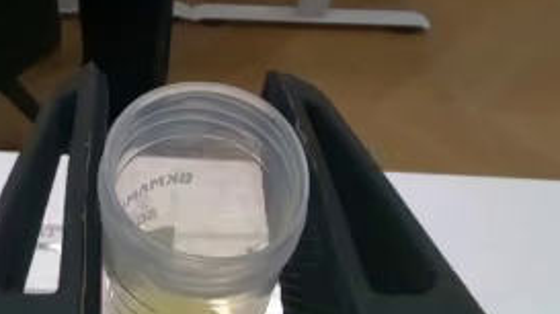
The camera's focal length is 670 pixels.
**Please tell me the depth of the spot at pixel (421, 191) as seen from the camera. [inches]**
Estimated at 13.1 in.

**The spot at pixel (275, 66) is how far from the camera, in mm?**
Roughly 1557 mm.

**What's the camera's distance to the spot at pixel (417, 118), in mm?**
1497 mm.

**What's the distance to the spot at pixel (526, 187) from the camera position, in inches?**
The depth is 13.7 in.

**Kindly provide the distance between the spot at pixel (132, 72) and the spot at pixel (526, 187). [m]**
About 0.894 m.

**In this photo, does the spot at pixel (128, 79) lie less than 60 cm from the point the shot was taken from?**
nope

